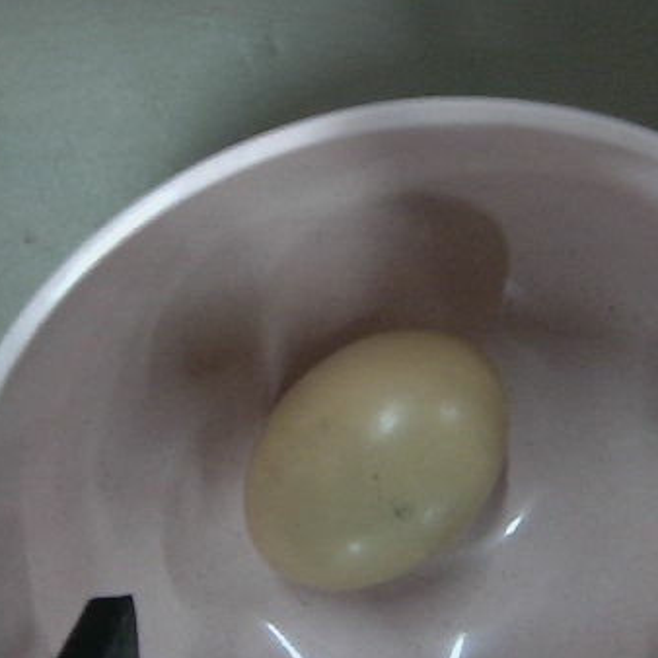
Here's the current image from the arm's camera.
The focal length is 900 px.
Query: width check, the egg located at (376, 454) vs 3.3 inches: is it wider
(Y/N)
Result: N.
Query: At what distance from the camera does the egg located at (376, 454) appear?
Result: 16.5 centimeters.
